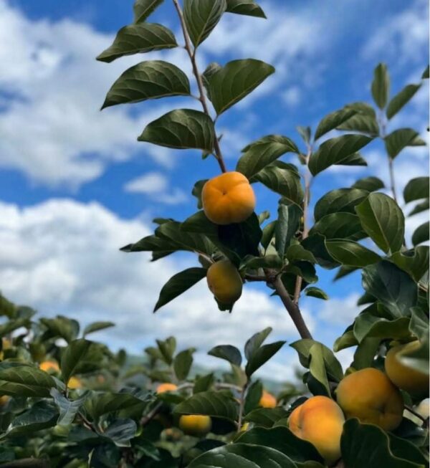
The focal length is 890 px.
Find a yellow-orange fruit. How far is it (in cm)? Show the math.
Position in the image: (370, 398)
Edge pixels: (340, 380), (401, 418)
Span in the image = sqrt((401 - 340)^2 + (418 - 380)^2) = 72 px
Actual span ≈ 7.7 cm
Depth = focal length * actual span / span in the image = 890 * 7.7 / 72 = 95.2 cm
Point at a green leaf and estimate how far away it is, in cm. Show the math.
Position in the image: (147, 83)
Edge pixels: (107, 92), (185, 75)
Span in the image = sqrt((185 - 107)^2 + (92 - 75)^2) = 80 px
Actual span ≈ 10.4 cm
Depth = focal length * actual span / span in the image = 890 * 10.4 / 80 = 115.7 cm
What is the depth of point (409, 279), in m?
1.007
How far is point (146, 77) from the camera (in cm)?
115.0
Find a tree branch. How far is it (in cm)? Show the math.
Position in the image: (292, 308)
Edge pixels: (275, 278), (311, 339)
Span in the image = sqrt((311 - 275)^2 + (339 - 278)^2) = 71 px
Actual span ≈ 9.1 cm
Depth = focal length * actual span / span in the image = 890 * 9.1 / 71 = 114.1 cm
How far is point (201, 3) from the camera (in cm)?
114.5
